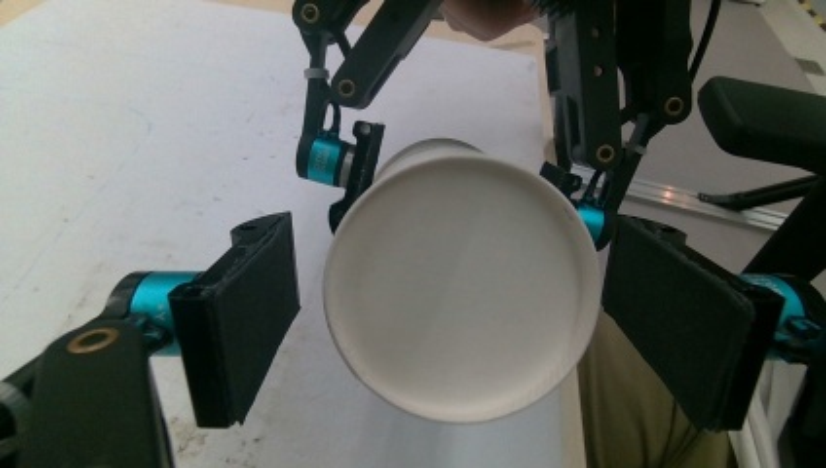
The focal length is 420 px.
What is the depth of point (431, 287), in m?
0.084
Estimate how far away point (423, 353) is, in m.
0.086
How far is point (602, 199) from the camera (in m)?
0.137
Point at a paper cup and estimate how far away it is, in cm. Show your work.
Location: (462, 283)
Edges: (336, 234), (588, 343)
Span in the image = √((588 - 336)² + (343 - 234)²) = 275 px
True span ≈ 5.4 cm
Distance = focal length · true span / span in the image = 420 · 5.4 / 275 = 8.2 cm
